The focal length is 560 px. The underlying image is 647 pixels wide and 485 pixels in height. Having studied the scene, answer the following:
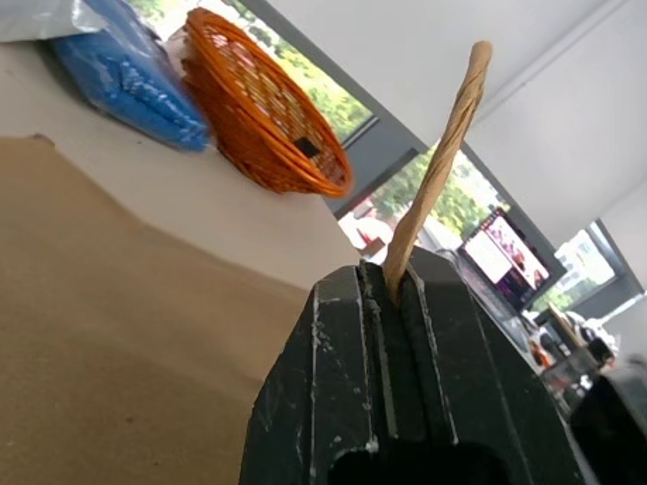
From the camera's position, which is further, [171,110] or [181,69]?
[181,69]

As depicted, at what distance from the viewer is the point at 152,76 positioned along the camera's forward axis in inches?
16.96

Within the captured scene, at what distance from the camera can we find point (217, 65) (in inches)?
20.79

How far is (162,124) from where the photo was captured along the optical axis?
0.453 m

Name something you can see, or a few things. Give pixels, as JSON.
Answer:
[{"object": "thin cord handle", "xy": [441, 161]}]

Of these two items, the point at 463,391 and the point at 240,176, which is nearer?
the point at 463,391

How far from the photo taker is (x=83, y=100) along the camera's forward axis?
42.9 centimetres

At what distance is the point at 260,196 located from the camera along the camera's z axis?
0.571m

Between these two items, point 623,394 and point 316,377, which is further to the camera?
point 623,394

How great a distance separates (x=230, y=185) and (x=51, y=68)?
181 mm

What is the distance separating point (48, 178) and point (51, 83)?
16.5 centimetres

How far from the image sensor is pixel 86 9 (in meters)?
0.391

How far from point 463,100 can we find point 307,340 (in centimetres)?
4.2

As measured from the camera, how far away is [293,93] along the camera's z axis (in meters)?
0.707

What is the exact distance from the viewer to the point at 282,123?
709 mm

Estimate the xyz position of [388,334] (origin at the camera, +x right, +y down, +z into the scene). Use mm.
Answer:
(8, 12, 70)

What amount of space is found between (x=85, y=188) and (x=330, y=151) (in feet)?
1.416

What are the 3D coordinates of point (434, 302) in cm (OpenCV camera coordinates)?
(1.4, 0.8, 7.1)
